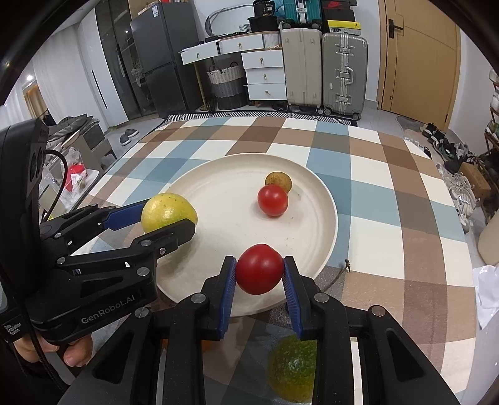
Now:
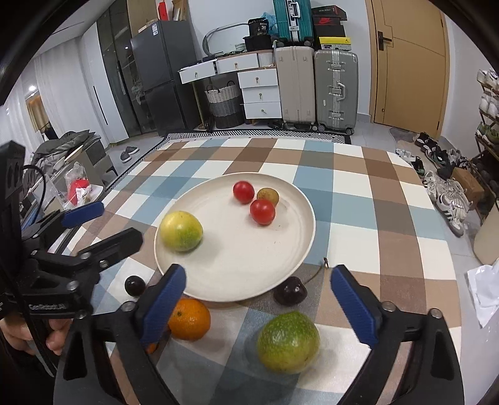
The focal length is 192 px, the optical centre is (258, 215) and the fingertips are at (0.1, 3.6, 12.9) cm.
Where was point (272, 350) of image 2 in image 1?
[288, 383]
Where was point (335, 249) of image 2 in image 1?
[356, 249]
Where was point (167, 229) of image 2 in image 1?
[151, 216]
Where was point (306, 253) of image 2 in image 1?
[328, 256]
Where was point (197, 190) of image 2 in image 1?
[196, 173]
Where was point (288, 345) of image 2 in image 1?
[308, 378]
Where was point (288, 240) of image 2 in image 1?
[303, 237]
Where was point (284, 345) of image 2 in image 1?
[304, 377]
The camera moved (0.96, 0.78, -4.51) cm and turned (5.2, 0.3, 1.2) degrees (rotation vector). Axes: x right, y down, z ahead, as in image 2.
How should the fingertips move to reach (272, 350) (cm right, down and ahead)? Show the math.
Same point in image 1: (288, 383)
Lens distortion: too large to triangulate
Estimated depth ≈ 11.9 cm
Right of the camera ≈ 1.0 cm
Down from the camera ≈ 10.3 cm
Offset = (right, down, depth) - fingertips = (1.0, 10.3, 11.9) - (0.1, 3.6, 12.9) = (0.9, 6.7, -1.0) cm
Between the fingers? no
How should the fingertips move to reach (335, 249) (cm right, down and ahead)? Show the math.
Same point in image 1: (356, 249)
Lens distortion: too large to triangulate
Estimated depth ≈ 23.2 cm
Right of the camera ≈ 9.9 cm
Down from the camera ≈ 4.4 cm
Offset = (right, down, depth) - fingertips = (9.9, 4.4, 23.2) - (0.1, 3.6, 12.9) = (9.8, 0.8, 10.3) cm
Between the fingers? no
